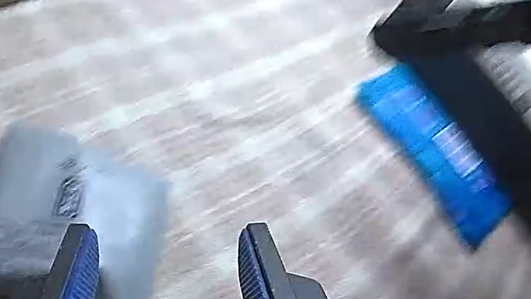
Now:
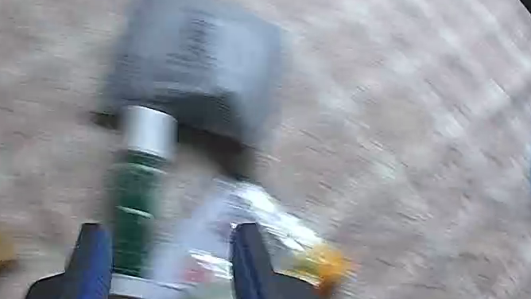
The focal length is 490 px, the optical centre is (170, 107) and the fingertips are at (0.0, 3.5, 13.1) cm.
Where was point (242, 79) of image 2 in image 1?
[116, 251]
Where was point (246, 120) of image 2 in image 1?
out of view
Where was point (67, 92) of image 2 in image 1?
out of view
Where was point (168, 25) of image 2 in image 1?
[37, 179]
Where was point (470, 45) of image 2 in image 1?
[380, 173]
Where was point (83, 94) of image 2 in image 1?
out of view
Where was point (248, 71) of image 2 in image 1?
[124, 240]
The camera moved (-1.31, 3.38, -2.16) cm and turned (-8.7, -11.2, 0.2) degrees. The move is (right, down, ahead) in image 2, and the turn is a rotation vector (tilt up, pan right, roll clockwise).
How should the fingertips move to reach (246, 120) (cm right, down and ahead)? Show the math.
Match in image 1: out of view, so can't triangulate
Estimated depth ≈ 17.6 cm
Right of the camera = (x - centre x) × depth / focal length = (246 - 170) × 17.6 / 490 = 2.7 cm
Down from the camera = (y - centre y) × depth / focal length = (120 - 107) × 17.6 / 490 = 0.5 cm
Offset = (right, down, depth) - fingertips = (2.7, 0.5, 17.6) - (0.0, 3.5, 13.1) = (2.7, -3.0, 4.5) cm
Would closing now pinch that exact spot? no
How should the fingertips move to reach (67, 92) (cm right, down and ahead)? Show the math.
Match in image 1: out of view, so can't triangulate
Estimated depth ≈ 18.5 cm
Right of the camera = (x - centre x) × depth / focal length = (67 - 170) × 18.5 / 490 = -3.9 cm
Down from the camera = (y - centre y) × depth / focal length = (92 - 107) × 18.5 / 490 = -0.6 cm
Offset = (right, down, depth) - fingertips = (-3.9, -0.6, 18.5) - (0.0, 3.5, 13.1) = (-3.9, -4.1, 5.4) cm
Would closing now pinch that exact spot? no
